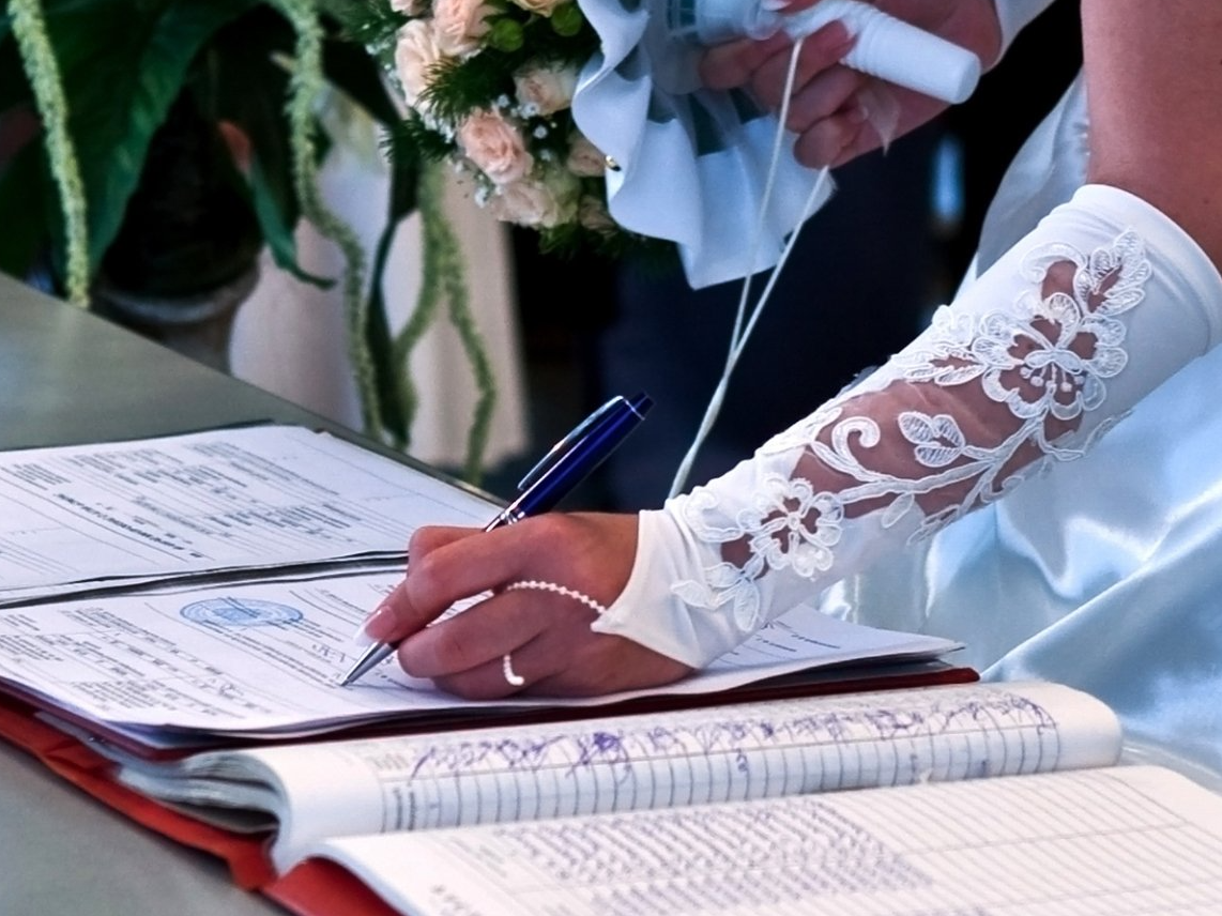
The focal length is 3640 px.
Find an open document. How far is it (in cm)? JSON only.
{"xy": [280, 655], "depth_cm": 110.6}
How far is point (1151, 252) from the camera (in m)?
1.134
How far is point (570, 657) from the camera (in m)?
1.077
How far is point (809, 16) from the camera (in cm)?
130.4
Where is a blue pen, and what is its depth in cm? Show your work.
Position in the image: (547, 486)
Edge pixels: (337, 683), (645, 395)
Apparent span = sqrt((645 - 337)**2 + (683 - 395)**2) = 422 px
True span ~ 13.2 cm
Depth = focal length * true span / apparent span = 3640 * 13.2 / 422 = 113.9 cm
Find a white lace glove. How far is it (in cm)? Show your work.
Position in the image: (931, 426)
Edge pixels: (623, 636), (1196, 247)
Apparent span = sqrt((1196 - 623)**2 + (636 - 247)**2) = 693 px
True span ~ 21.4 cm
Depth = focal length * true span / apparent span = 3640 * 21.4 / 693 = 112.4 cm
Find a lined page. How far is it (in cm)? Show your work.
Position in the image: (672, 758)
Edge pixels: (196, 774), (1116, 724)
Apparent span = sqrt((1116 - 196)**2 + (774 - 724)**2) = 921 px
True span ~ 25.4 cm
Depth = focal length * true span / apparent span = 3640 * 25.4 / 921 = 100.4 cm
